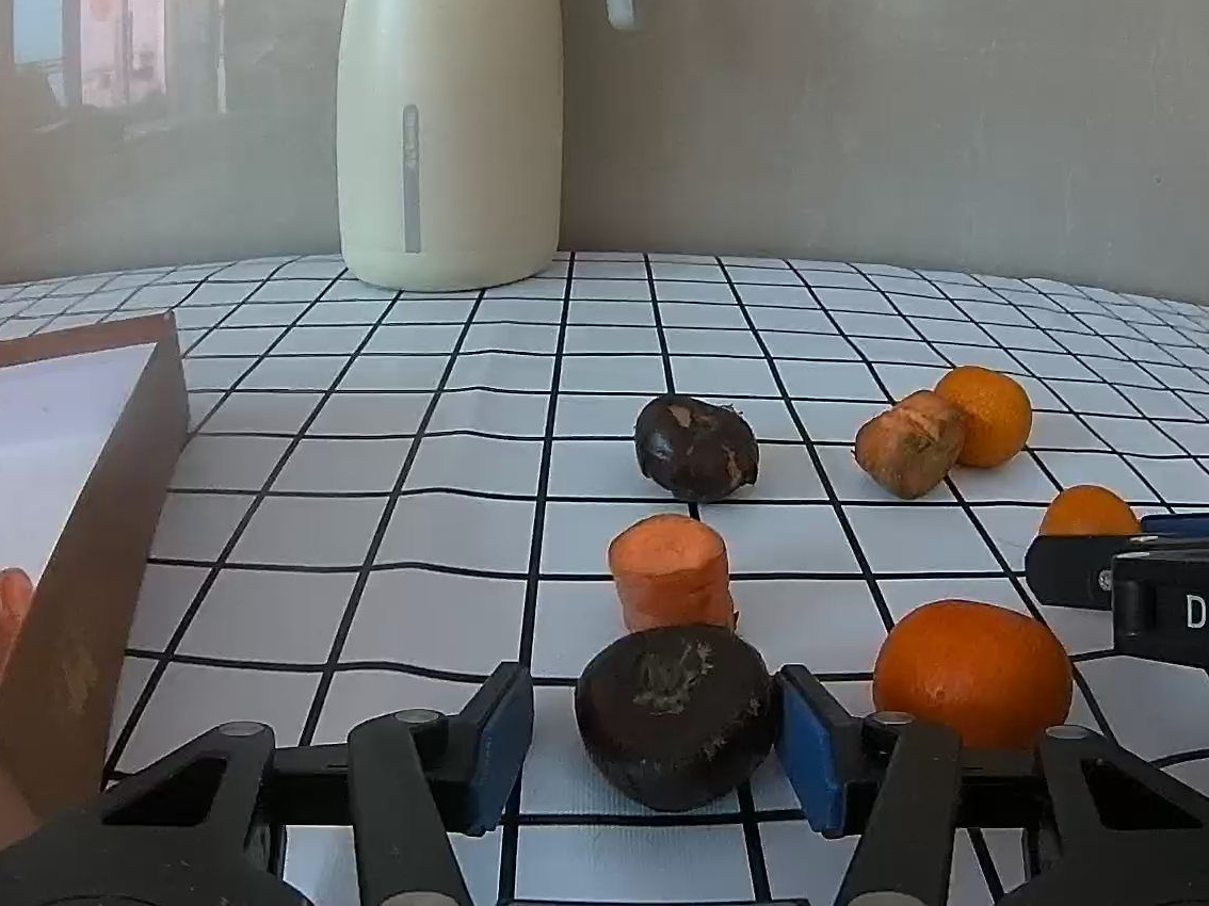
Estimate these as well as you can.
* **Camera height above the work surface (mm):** 133
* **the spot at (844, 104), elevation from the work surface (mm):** 109
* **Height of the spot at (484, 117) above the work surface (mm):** 96
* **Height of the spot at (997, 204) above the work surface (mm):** 52
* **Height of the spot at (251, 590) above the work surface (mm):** 0
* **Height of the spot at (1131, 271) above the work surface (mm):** 18
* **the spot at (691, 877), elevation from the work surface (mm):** 0
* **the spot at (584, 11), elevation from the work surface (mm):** 160
